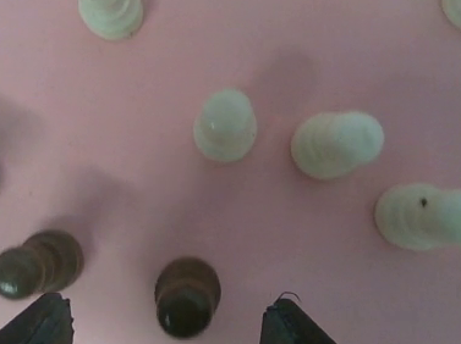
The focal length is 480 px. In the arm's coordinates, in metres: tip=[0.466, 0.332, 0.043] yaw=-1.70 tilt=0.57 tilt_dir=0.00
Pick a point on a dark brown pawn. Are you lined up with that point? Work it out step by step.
Dark brown pawn: pixel (47, 264)
Going straight down, the gripper lands at: (171, 323)
Error right in the picture ≈ -0.027 m
Error up in the picture ≈ 0.011 m
Picture right, in the arm's axes = (cos(yaw), sin(yaw)) = (cos(-1.70), sin(-1.70)) = (-0.129, -0.992)
Picture up, in the arm's axes = (-sin(yaw), cos(yaw)) = (0.992, -0.129)
Move = error right · picture right + error up · picture up = -0.027 · (-0.129, -0.992) + 0.011 · (0.992, -0.129) = (0.014, 0.025) m
Goal = tip + move = (0.466, 0.332) + (0.014, 0.025) = (0.480, 0.357) m
Distance to move = √(0.014² + 0.025²) = 0.029 m
Lined up (within 0.02 m)? 0.029 ≥ 0.02, so no
